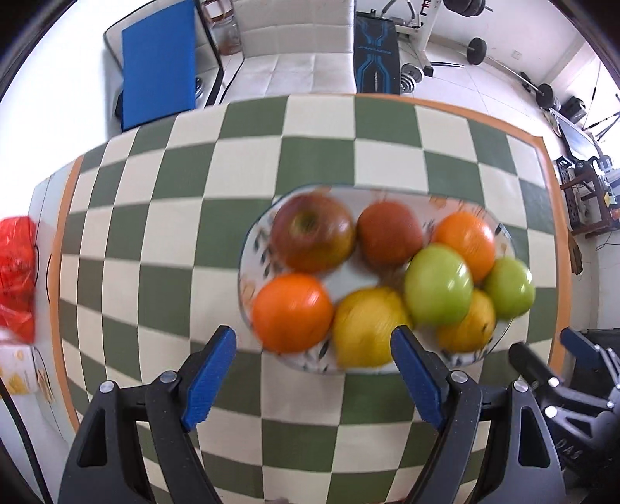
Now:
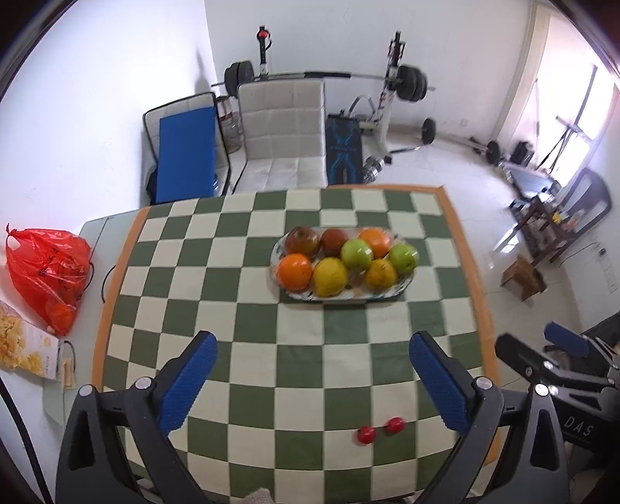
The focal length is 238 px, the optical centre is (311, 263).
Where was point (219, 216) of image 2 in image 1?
[163, 157]
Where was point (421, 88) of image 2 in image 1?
[478, 4]
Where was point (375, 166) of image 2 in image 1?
[412, 75]
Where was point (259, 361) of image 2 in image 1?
[237, 434]
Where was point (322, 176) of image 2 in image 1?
[350, 78]
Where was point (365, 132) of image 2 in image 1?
[401, 36]
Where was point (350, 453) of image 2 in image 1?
out of view
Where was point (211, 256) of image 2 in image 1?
[147, 241]
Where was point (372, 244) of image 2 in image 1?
[469, 259]
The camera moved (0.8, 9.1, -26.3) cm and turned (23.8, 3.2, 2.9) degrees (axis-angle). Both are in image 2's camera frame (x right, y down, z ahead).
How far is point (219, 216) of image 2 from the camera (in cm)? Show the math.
Match in image 1: (163, 157)
Lens distortion: too large to triangulate
Depth ≈ 52.5 cm
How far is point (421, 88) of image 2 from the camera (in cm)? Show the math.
Match in image 1: (478, 4)
Lens distortion: too large to triangulate
Depth ≈ 123.5 cm
